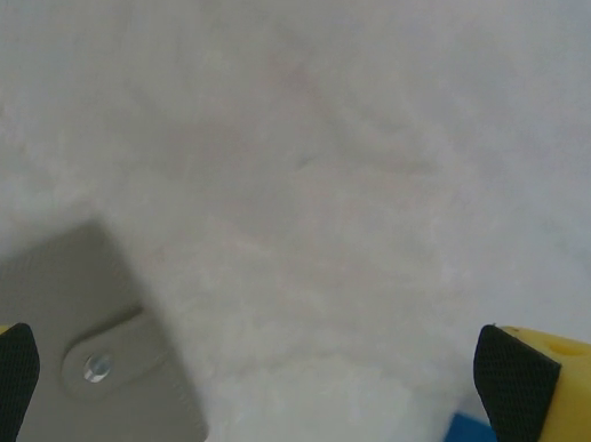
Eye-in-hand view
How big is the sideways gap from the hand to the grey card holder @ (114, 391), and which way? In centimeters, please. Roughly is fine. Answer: left 6 centimeters
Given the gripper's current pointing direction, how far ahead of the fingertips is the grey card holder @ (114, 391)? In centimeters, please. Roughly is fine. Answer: 6 centimeters
